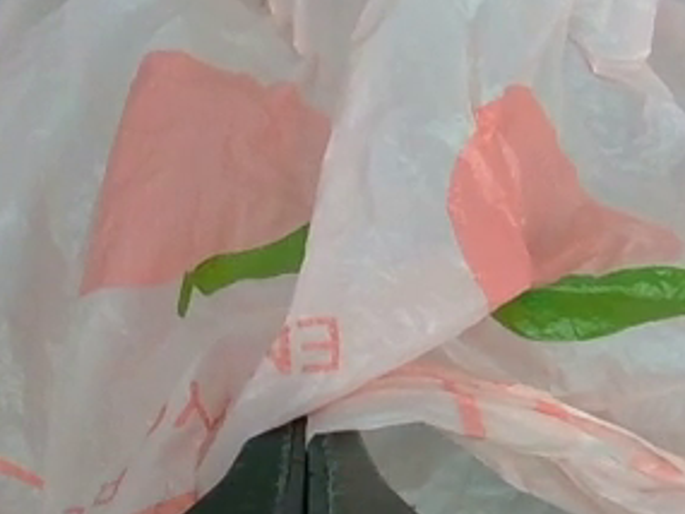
deeper of the spot at [354, 404] and the spot at [541, 469]: The spot at [541, 469]
distance from the spot at [409, 282] to the spot at [537, 337]: 33 mm
real distance the spot at [457, 135] to the spot at [554, 481]: 59 mm
the spot at [191, 234] distance from the spot at [541, 469]: 78 mm
